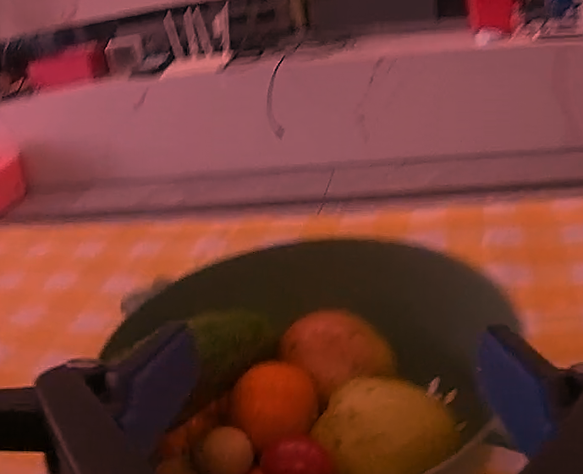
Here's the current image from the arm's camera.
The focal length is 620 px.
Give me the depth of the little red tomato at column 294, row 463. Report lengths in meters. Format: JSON {"value_m": 0.24}
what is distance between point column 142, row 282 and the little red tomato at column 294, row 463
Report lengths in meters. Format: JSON {"value_m": 0.31}
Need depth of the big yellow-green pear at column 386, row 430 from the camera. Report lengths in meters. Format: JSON {"value_m": 0.25}
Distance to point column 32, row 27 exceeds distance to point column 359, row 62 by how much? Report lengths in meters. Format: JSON {"value_m": 0.42}
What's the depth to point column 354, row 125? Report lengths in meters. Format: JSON {"value_m": 1.71}
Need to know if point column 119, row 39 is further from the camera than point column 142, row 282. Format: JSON {"value": true}
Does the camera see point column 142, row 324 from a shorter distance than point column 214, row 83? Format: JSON {"value": true}
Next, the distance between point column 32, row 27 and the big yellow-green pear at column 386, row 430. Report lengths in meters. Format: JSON {"value_m": 2.20}
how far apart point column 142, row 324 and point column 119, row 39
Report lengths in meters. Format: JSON {"value_m": 1.87}
